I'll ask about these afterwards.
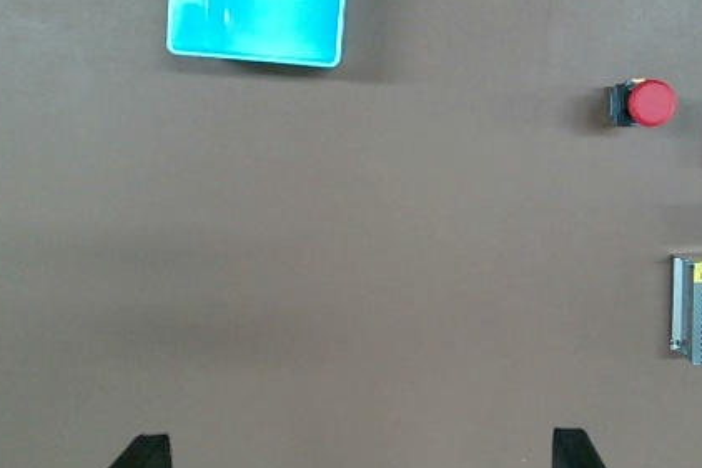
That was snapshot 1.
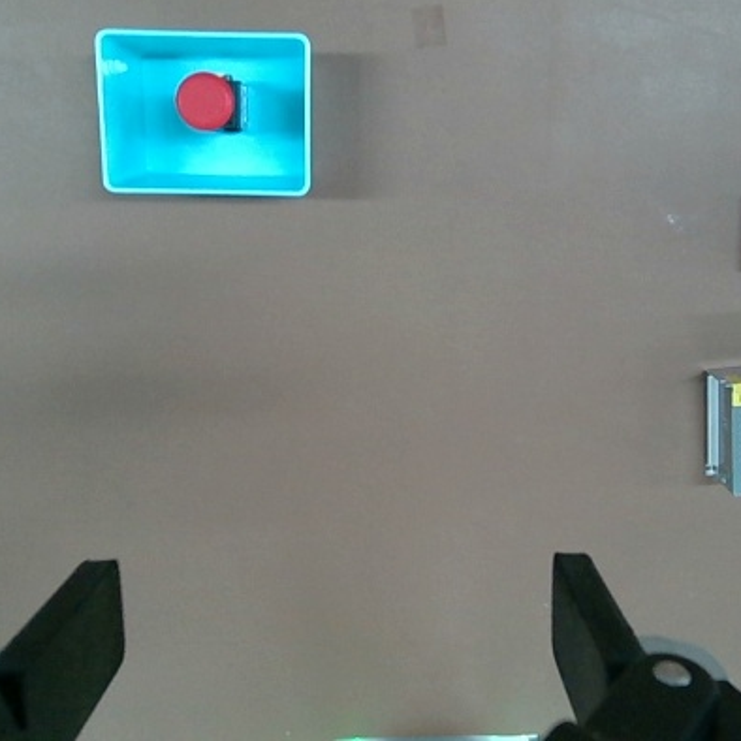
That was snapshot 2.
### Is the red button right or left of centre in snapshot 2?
left

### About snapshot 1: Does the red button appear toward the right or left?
right

